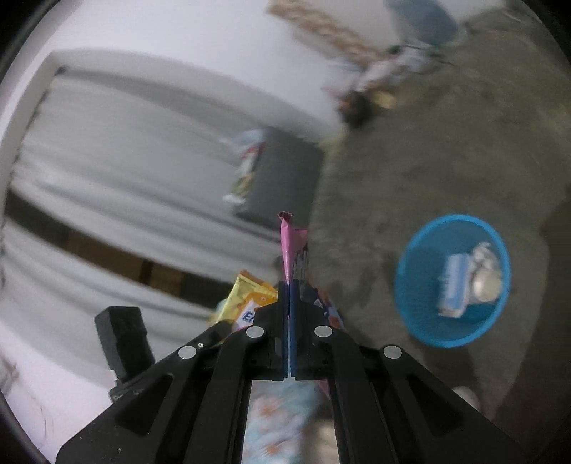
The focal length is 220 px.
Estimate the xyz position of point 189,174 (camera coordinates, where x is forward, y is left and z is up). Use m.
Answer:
(1.271, 0.644, 0.399)

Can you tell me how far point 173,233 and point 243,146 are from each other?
70.1cm

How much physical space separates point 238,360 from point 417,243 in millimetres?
404

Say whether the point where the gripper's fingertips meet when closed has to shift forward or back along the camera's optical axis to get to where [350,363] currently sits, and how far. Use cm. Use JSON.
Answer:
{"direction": "back", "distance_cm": 6.4}

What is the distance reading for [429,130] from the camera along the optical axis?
25.07 inches

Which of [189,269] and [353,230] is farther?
[189,269]

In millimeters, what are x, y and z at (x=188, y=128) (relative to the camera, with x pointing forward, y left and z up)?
(1238, 678, 725)

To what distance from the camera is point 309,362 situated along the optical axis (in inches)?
2.87

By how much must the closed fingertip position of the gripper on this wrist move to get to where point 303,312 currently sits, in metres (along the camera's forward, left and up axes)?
(-0.029, -0.005, 0.001)

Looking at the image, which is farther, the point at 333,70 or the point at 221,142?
the point at 221,142

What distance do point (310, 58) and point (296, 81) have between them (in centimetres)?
28.2

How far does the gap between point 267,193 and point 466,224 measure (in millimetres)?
972

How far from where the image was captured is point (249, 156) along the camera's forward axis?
1324 millimetres

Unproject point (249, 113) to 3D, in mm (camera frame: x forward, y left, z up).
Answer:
(1292, 274, 822)

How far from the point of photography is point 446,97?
0.561 metres

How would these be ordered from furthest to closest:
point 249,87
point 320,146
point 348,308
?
1. point 320,146
2. point 249,87
3. point 348,308

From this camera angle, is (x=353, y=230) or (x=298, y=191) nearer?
(x=353, y=230)

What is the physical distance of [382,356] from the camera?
6.7 cm

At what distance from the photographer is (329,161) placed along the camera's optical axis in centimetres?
128.7

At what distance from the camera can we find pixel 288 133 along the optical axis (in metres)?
1.188

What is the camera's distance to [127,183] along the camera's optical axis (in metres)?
1.087

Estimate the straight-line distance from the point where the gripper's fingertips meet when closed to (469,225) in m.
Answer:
0.355

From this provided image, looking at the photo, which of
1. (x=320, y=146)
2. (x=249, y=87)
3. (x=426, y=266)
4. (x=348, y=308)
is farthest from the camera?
(x=320, y=146)

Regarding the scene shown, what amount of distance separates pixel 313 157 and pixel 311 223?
0.393m

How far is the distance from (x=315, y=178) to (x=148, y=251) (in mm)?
1110

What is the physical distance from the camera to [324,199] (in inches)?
49.66

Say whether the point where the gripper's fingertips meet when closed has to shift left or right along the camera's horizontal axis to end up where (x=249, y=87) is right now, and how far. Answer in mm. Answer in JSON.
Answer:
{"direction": "left", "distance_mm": 226}
